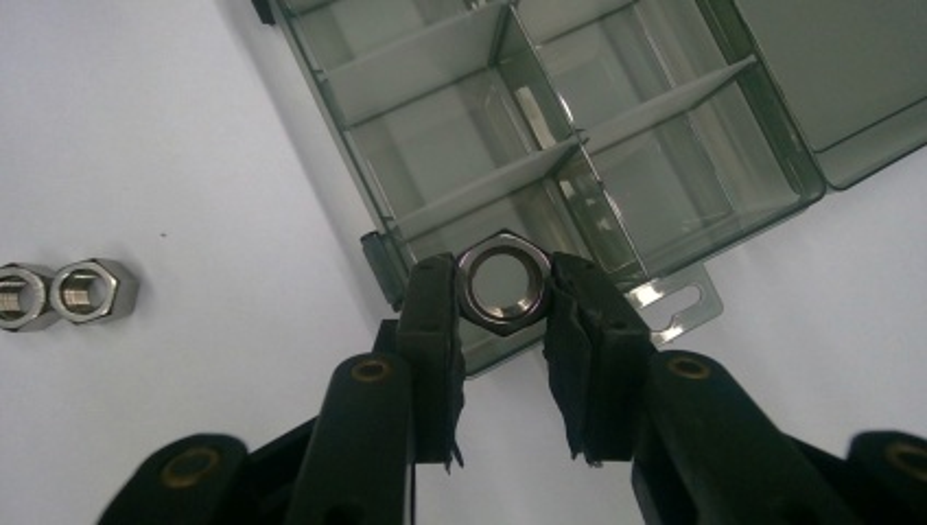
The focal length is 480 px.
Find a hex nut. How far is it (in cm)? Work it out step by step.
Position in the image: (503, 320)
Endpoints: (482, 241), (525, 327)
Apparent size = √((525 − 482)² + (327 − 241)²) = 96 px
Actual size ≈ 2.2 cm
Depth = focal length × actual size / apparent size = 480 × 2.2 / 96 = 11.0 cm
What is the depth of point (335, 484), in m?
0.050
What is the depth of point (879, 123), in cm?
18.5
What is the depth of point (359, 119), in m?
0.175
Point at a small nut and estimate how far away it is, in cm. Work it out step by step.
Position in the image: (95, 287)
Endpoints: (94, 259), (94, 320)
Apparent size = 320 − 259 = 61 px
Actual size ≈ 2.1 cm
Depth = focal length × actual size / apparent size = 480 × 2.1 / 61 = 16.5 cm
